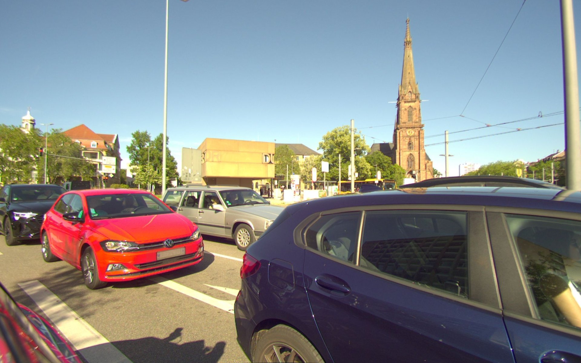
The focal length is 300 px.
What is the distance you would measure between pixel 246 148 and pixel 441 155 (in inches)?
897

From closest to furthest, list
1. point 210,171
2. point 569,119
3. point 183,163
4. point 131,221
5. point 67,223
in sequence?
point 131,221 < point 67,223 < point 569,119 < point 183,163 < point 210,171

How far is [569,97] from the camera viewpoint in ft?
21.5

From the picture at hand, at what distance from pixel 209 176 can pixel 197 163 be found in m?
22.8

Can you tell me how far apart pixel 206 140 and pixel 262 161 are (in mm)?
7707

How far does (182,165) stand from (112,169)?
36.8 metres

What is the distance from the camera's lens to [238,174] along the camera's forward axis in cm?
3898

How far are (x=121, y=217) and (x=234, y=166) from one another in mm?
34077

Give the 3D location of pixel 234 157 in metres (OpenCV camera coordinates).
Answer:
(-6.60, -2.92, 38.83)

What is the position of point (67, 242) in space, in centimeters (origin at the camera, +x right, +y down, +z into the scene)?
(-367, 102, 507)

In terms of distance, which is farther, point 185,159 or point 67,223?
point 185,159

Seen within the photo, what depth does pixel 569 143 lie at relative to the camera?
6.66m

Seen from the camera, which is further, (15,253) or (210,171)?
(210,171)

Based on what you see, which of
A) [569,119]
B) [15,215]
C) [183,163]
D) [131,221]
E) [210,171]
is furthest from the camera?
[210,171]

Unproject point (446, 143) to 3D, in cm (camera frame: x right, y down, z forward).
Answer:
(1601, -360, 3006)

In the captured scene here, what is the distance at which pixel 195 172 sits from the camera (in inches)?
597

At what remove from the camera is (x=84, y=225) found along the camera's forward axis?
182 inches

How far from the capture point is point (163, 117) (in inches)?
641

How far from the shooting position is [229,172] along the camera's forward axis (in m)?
38.5

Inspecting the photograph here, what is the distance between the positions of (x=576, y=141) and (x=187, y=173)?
543 inches

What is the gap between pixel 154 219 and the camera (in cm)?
496

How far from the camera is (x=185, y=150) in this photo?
48.2 ft

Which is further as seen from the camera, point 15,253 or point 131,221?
point 15,253
